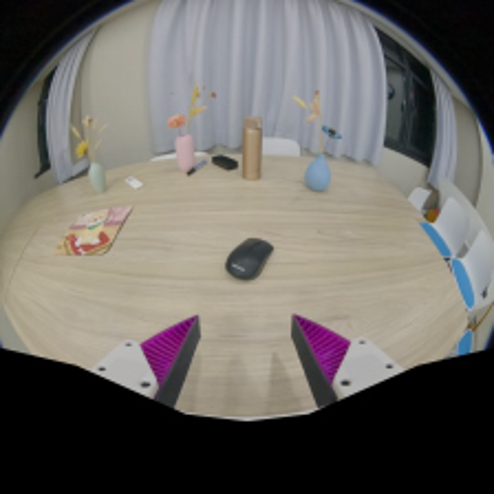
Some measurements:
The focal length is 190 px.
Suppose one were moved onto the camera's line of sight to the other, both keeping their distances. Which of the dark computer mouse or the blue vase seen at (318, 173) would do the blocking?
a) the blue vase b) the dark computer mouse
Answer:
b
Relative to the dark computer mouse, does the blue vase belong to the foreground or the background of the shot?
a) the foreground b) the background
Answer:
b
